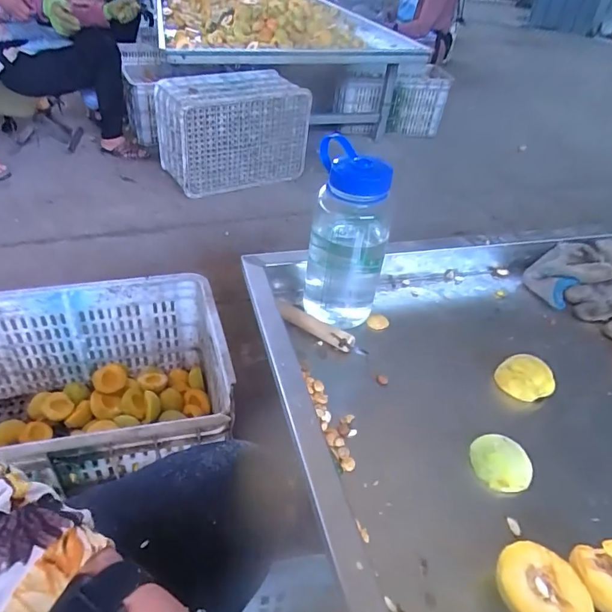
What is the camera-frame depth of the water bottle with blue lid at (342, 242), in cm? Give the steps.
Opposite edges: (345, 136), (325, 323)
Physical span parallel to the image plane ≈ 23.1 cm
Span in the image = √((345 - 325)² + (323 - 136)²) = 188 px
Focal length ≈ 450 px
Distance from the camera = focal length × physical span / span in the image = 450 × 23.1 / 188 = 55.3 cm
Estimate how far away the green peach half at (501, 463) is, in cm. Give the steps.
Opposite edges: (470, 462), (532, 463)
Physical span parallel to the image plane ≈ 6.1 cm
Span in the image = √((532 - 470)² + (463 - 462)²) = 62 px
Distance from the camera = focal length × physical span / span in the image = 450 × 6.1 / 62 = 44.3 cm
